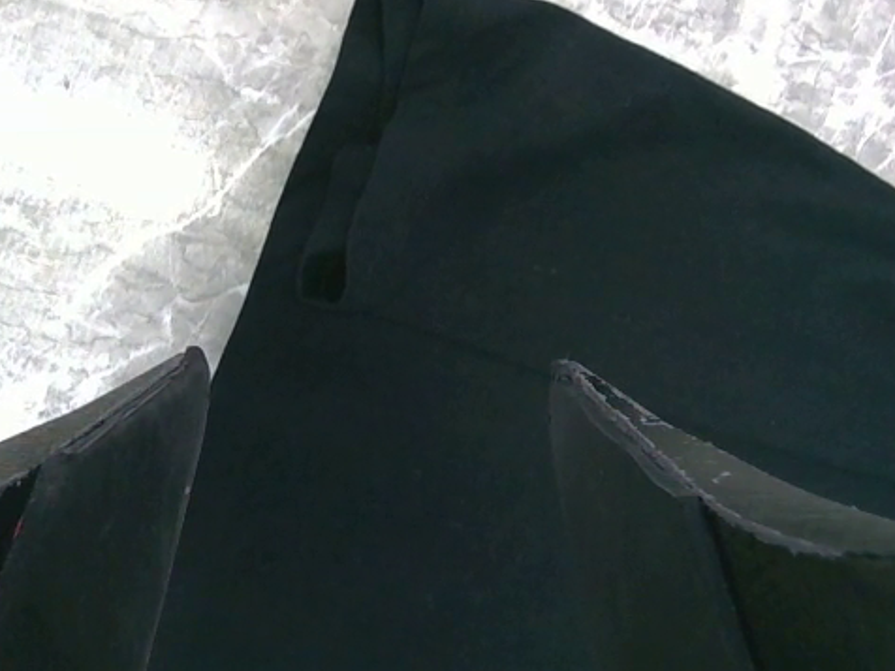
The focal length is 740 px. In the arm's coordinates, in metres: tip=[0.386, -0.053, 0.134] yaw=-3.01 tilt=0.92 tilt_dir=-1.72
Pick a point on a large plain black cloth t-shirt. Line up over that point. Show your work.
Large plain black cloth t-shirt: at (518, 196)
Going straight down, the gripper lands at: (276, 330)
Error right in the picture ≈ 0.089 m
Error up in the picture ≈ 0.051 m
Picture right, in the arm's axes = (cos(yaw), sin(yaw)) = (cos(-3.01), sin(-3.01)) = (-0.991, -0.131)
Picture up, in the arm's axes = (-sin(yaw), cos(yaw)) = (0.131, -0.991)
Move = error right × picture right + error up × picture up = 0.089 × (-0.991, -0.131) + 0.051 × (0.131, -0.991) = (-0.082, -0.062) m
Goal = tip + move = (0.386, -0.053) + (-0.082, -0.062) = (0.304, -0.115) m
Distance to move = √((-0.082)² + (-0.062)²) = 0.103 m
Lined up already (within 0.02 m)? 0.103 ≥ 0.02, so no
